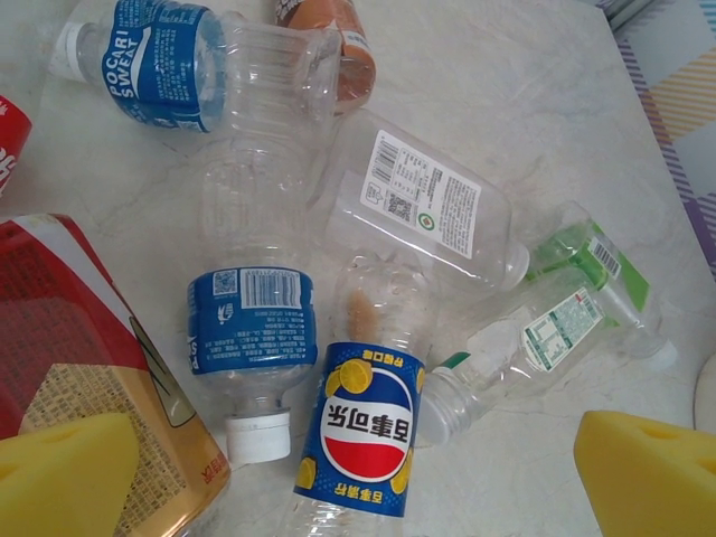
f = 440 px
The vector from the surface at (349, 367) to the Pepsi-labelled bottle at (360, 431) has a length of 0.032 m.
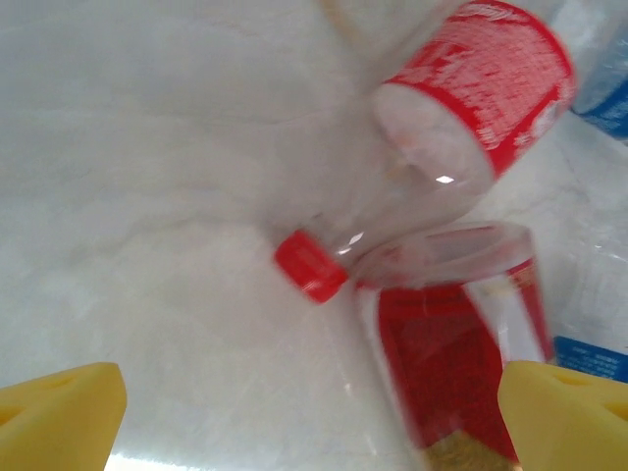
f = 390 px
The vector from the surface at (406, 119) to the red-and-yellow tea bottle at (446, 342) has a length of 0.080 m.
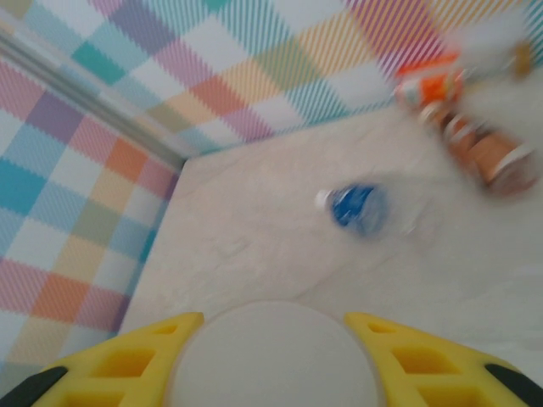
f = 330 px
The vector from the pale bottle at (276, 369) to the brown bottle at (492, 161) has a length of 0.357 m.
